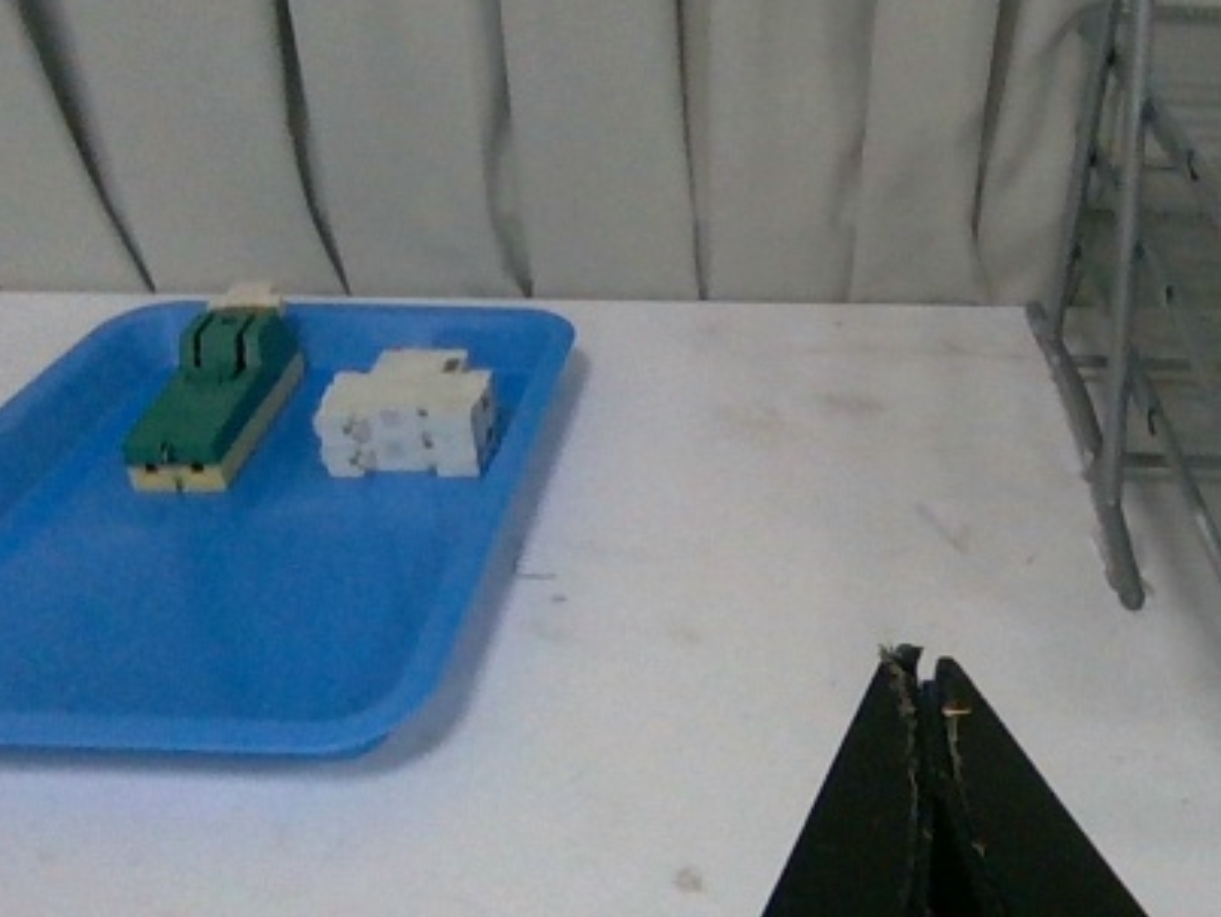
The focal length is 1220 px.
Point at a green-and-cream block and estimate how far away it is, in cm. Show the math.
Location: (220, 393)
Endpoints: (175, 374), (263, 433)
Size in the image = sqrt((263 - 175)^2 + (433 - 374)^2) = 106 px
Actual size: about 5.5 cm
Distance from the camera = focal length * actual size / size in the image = 1220 * 5.5 / 106 = 63.3 cm
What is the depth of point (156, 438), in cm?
56.9
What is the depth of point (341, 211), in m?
0.725
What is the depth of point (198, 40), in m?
0.659
